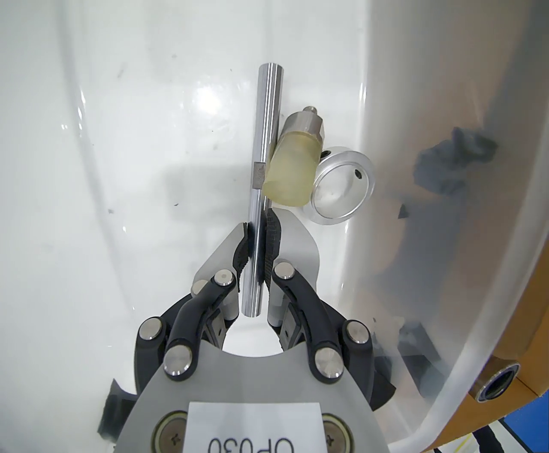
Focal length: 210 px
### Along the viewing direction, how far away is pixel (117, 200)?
about 13.4 centimeters

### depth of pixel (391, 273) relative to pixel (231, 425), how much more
about 8.7 centimeters

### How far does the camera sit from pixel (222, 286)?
about 8.6 centimeters

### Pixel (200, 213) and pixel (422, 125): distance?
about 14.2 centimeters

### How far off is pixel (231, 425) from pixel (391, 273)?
about 12.9 centimeters

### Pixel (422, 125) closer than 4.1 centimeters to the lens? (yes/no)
no

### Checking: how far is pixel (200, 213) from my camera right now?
about 14.4 centimeters

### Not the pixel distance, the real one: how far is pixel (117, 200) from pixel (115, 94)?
about 6.3 centimeters

